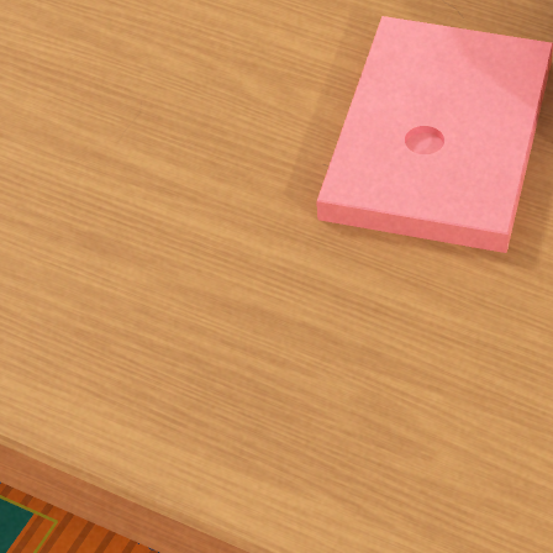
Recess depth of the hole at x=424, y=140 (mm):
3
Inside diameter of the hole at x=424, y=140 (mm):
14
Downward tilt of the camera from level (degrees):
51
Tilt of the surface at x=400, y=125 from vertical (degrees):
90
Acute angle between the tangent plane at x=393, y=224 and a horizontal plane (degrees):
90
